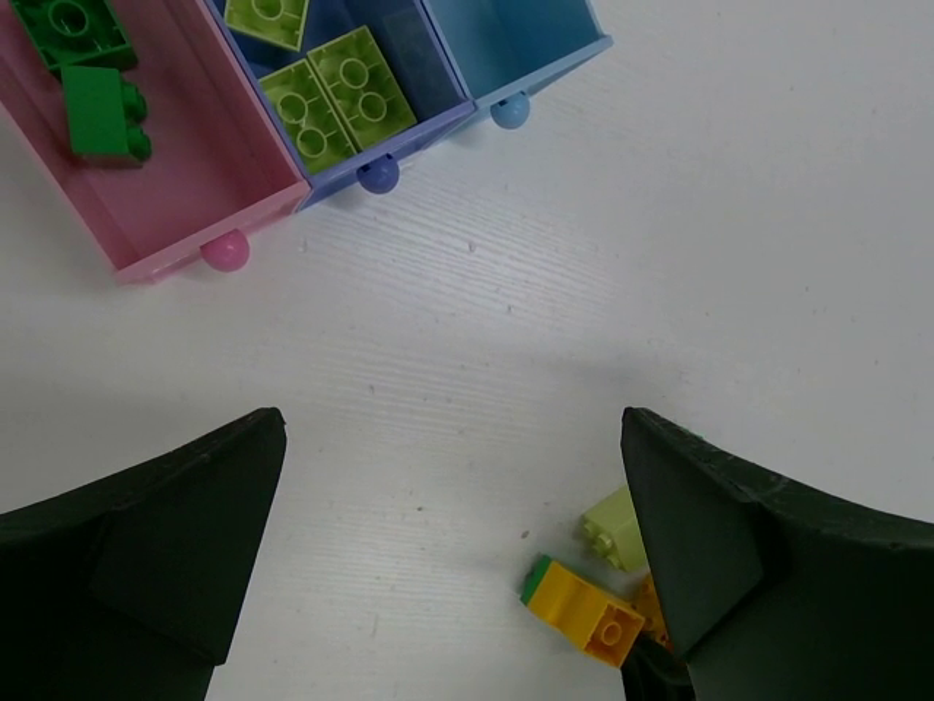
**Toward the green brick at (355, 73): must the small dark green lego at (105, 105) shift left or right in the frame?**
Right.

**Does pushing the gripper 33cm ahead make its fingertips overshoot the green brick at (355, 73)? Yes or no?**
Yes.

